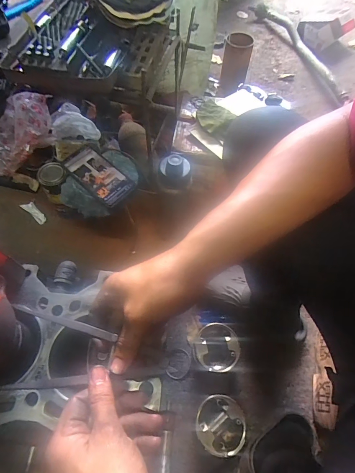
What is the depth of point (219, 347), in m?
0.549
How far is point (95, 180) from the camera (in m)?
0.589
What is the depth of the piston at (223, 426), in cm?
52.6
